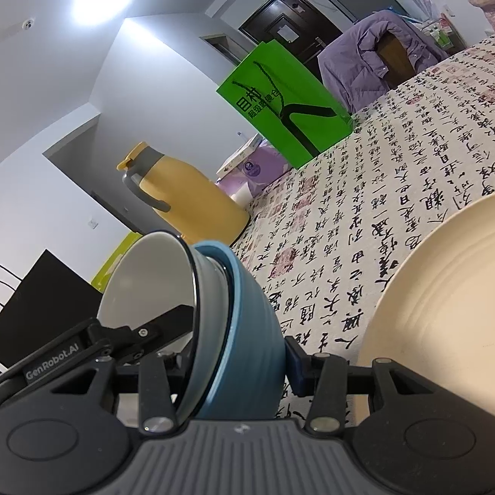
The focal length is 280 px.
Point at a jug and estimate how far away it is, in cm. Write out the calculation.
Location: (179, 193)
Opposite edges: (163, 218), (201, 173)
Size in the image = sqrt((201 - 163)^2 + (218 - 173)^2) = 59 px
Physical size: about 13.3 cm
Depth = focal length * physical size / size in the image = 280 * 13.3 / 59 = 63.1 cm
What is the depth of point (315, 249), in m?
0.360
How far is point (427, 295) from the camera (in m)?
0.159
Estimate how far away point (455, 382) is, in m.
0.122
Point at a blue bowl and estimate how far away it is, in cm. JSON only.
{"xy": [245, 389], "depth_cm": 9.4}
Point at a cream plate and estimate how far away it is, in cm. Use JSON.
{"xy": [461, 315], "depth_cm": 14.0}
